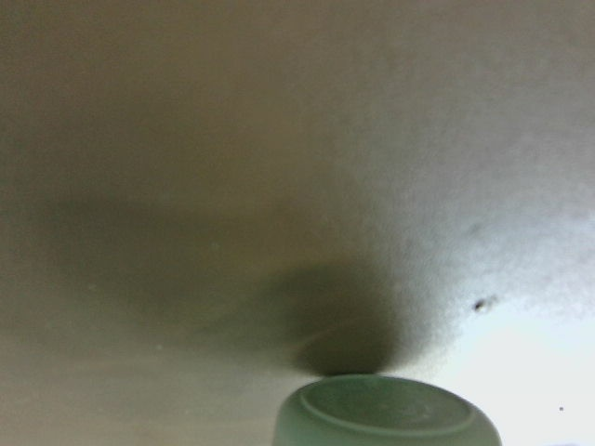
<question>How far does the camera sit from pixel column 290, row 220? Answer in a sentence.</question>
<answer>From the lens, pixel column 290, row 220 is about 0.068 meters away.</answer>
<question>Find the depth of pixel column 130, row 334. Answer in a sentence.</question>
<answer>The camera sees pixel column 130, row 334 at a depth of 0.103 meters.</answer>
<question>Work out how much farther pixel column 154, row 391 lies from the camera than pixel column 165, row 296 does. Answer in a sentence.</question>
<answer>The difference in camera distance, pixel column 154, row 391 minus pixel column 165, row 296, is 0.055 meters.</answer>
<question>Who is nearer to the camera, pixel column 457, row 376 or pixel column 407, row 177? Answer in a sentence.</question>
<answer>Comparing pixel column 457, row 376 with pixel column 407, row 177, the nearer to the camera is pixel column 407, row 177.</answer>
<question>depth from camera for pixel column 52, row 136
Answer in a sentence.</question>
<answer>Along the camera's viewing axis, pixel column 52, row 136 is 0.052 meters out.</answer>
